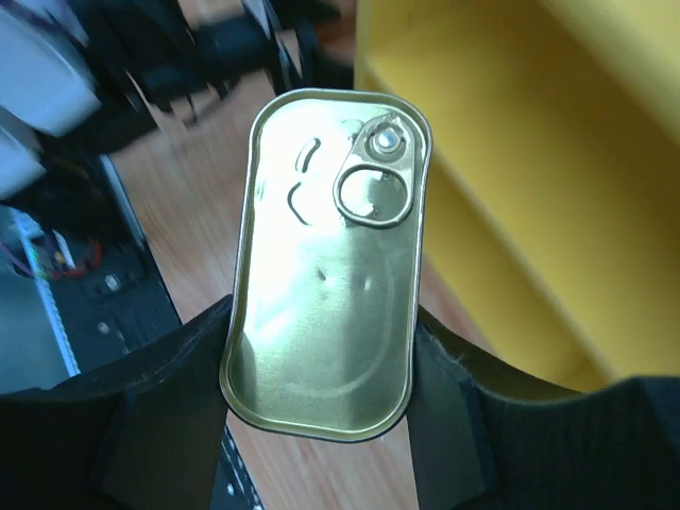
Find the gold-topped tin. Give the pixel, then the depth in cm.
column 328, row 266, 11.9 centimetres
